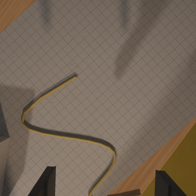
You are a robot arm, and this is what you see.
What's the distance from my viewpoint to the point at column 99, row 124 in cm? Just the number. 23.7
What's the distance from my viewpoint to the point at column 123, row 177 in cm? Just the number. 24.0
What's the distance from my viewpoint to the point at column 57, row 141 in cm? Just the number. 23.7
What's the distance from my viewpoint to the point at column 40, row 78 in cm? Just the number. 23.4
What's the distance from my viewpoint to the point at column 30, row 128 in cm? Just the number. 23.2
What's the distance from my viewpoint to the point at column 60, row 6 in cm? Just the number. 23.2
I want to know how far the point at column 135, row 110 is from the camera. Report lengths in cm. Just the number. 23.8
